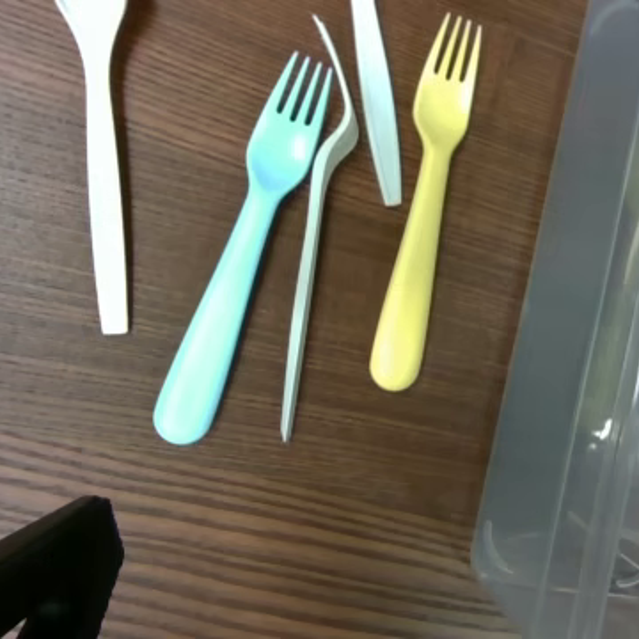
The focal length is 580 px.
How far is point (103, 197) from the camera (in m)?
0.215
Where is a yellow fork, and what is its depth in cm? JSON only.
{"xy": [442, 100], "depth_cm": 24.9}
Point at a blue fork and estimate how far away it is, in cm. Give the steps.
Pixel: (284, 135)
Edge pixels: (177, 443), (305, 83)
Apparent size = sqrt((305 - 177)^2 + (443 - 83)^2) = 382 px
True size ≈ 15.3 cm
Distance = focal length * true size / apparent size = 580 * 15.3 / 382 = 23.2 cm
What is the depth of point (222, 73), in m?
0.230
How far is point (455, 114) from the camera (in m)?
0.251
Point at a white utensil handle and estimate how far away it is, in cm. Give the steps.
Pixel: (103, 178)
Edge pixels: (95, 62), (114, 334)
Apparent size = sqrt((114 - 95)^2 + (334 - 62)^2) = 273 px
True size ≈ 10.2 cm
Distance = focal length * true size / apparent size = 580 * 10.2 / 273 = 21.7 cm
